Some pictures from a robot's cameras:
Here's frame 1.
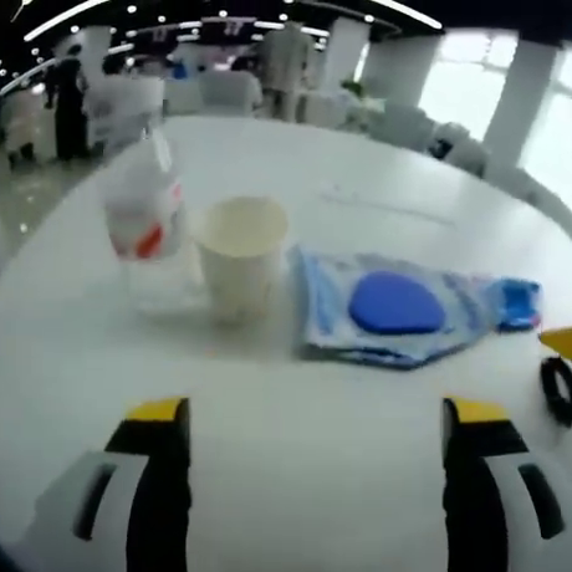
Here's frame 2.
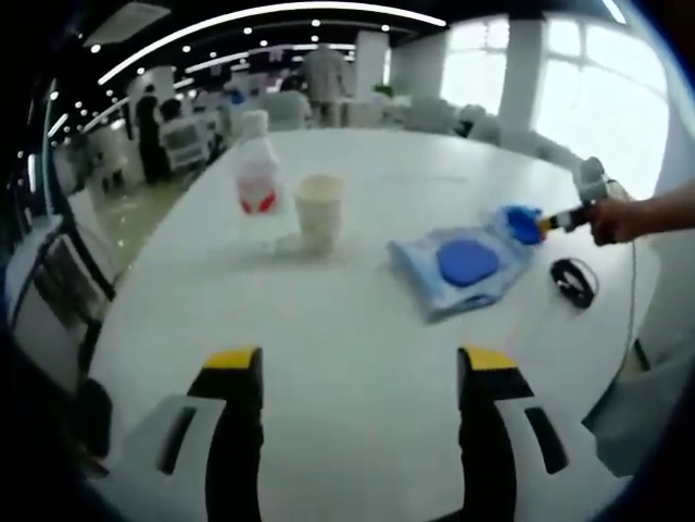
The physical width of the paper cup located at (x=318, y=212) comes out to 4.9cm.
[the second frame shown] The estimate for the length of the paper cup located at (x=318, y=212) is 9.6cm.
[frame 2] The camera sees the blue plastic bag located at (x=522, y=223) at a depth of 32.9cm.
